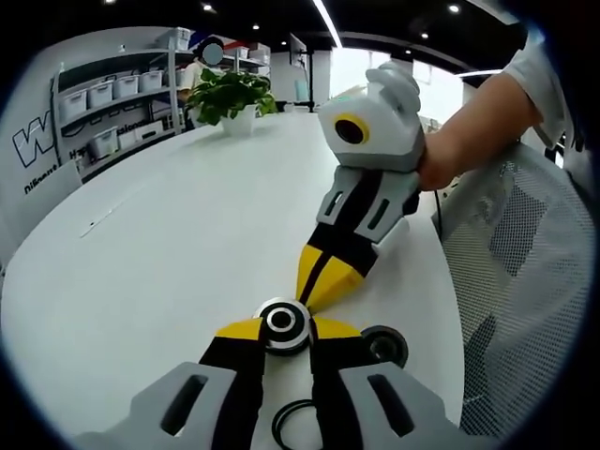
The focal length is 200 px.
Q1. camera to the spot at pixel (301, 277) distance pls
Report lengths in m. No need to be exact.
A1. Approx. 0.15 m

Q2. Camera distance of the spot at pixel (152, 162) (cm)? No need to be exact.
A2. Approx. 52 cm

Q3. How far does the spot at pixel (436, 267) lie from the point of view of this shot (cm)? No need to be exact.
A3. Approx. 18 cm

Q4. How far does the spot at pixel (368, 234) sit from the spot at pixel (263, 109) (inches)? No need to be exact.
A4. Approx. 30 in

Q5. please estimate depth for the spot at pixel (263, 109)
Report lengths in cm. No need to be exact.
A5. Approx. 70 cm

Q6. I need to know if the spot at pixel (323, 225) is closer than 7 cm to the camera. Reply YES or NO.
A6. NO

